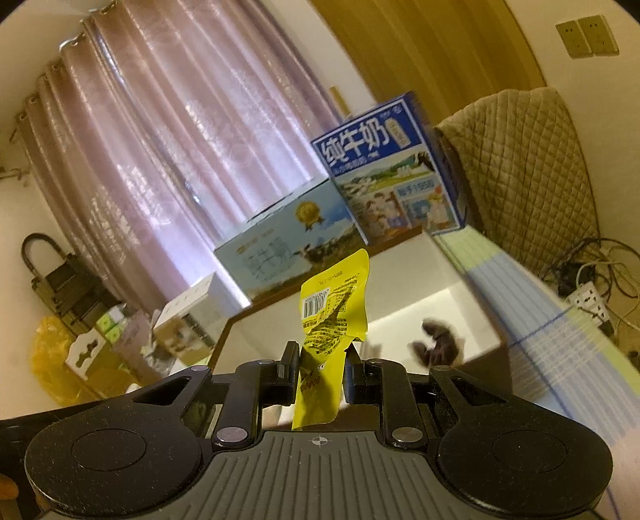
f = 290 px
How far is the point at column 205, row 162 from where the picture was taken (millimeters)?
about 1394 mm
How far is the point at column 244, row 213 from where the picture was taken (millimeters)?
about 1533 mm
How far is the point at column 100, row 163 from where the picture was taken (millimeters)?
about 1336 mm
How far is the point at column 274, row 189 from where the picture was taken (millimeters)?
about 1520 mm
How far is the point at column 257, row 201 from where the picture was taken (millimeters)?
about 1516 mm
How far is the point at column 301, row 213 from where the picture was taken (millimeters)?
about 570 mm
